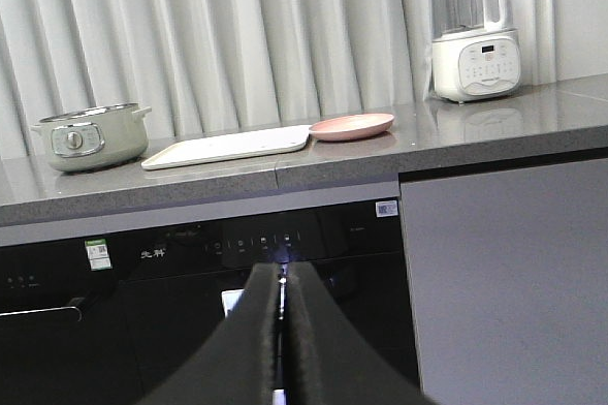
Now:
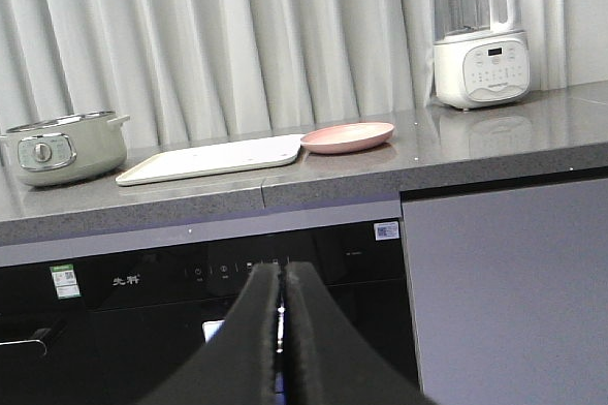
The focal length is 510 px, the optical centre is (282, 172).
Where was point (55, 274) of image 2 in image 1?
[89, 248]
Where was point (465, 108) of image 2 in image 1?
[460, 101]
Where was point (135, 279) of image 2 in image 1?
[161, 252]
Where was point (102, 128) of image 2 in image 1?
[127, 119]
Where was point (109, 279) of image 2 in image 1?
[138, 252]
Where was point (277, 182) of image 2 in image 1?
[288, 165]
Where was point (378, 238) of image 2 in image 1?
[379, 215]
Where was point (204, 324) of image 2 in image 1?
[223, 293]
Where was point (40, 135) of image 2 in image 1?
[71, 125]
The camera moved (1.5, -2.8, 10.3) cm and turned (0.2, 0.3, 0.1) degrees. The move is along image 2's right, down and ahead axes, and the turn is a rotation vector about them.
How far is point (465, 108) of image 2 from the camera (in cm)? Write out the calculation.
Match in image 1: (460, 101)
Lens distortion: small
Without the rotation = (460, 101) rotated by (-0.2, -0.3, -0.1) degrees = (457, 103)
Parallax in x = 457 - 465 = -8 px, too small to triangulate
Depth: about 124.0 cm
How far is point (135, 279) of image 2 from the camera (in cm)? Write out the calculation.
Match in image 1: (161, 252)
Lens distortion: small
Without the rotation = (161, 252) rotated by (-0.2, -0.3, -0.1) degrees = (158, 254)
Parallax in y = 254 - 279 = -25 px
Pixels from centre = 254 - 172 = 82 px
Depth = (focal length * move down - pixels from centre * move ahead) / parallax = (510 * (-2.8) - 82 * 10.3) / (-25) = (-1428 - 844.6) / (-25) = -2272.6 / (-25) = 90.9 cm
